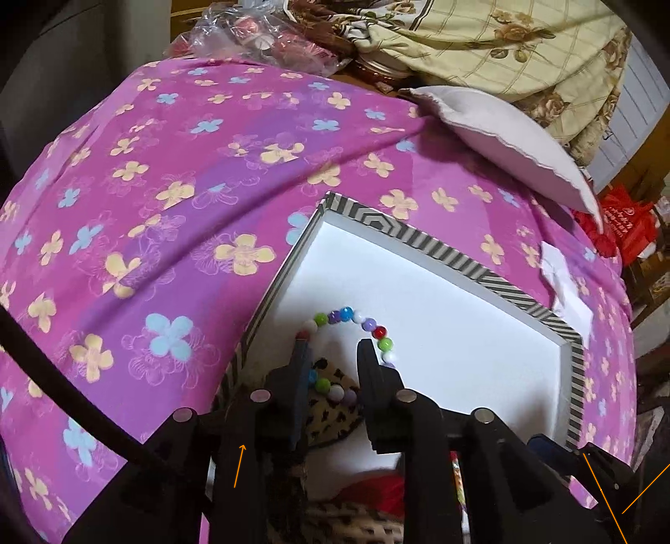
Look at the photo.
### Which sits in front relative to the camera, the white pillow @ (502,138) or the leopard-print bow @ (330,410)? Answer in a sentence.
Of the leopard-print bow @ (330,410) and the white pillow @ (502,138), the one nearer the lens is the leopard-print bow.

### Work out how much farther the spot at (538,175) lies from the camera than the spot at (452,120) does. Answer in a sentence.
Compared with the spot at (452,120), the spot at (538,175) is farther from the lens by 53mm.

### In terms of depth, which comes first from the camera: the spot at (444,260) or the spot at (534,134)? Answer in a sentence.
In this photo, of the spot at (444,260) and the spot at (534,134), the one closer to the camera is the spot at (444,260).

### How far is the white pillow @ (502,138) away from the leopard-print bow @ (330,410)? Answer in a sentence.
The white pillow @ (502,138) and the leopard-print bow @ (330,410) are 355mm apart.

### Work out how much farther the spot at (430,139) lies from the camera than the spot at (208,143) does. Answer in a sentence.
The range offset of the spot at (430,139) beyond the spot at (208,143) is 107mm.

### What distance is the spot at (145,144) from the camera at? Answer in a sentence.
The range from the camera to the spot at (145,144) is 217mm.

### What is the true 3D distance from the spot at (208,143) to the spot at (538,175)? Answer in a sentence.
In the real scene, the spot at (208,143) and the spot at (538,175) are separated by 472mm, point to point.

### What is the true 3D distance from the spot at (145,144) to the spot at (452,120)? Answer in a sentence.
The estimated distance from the spot at (452,120) to the spot at (145,144) is 371mm.

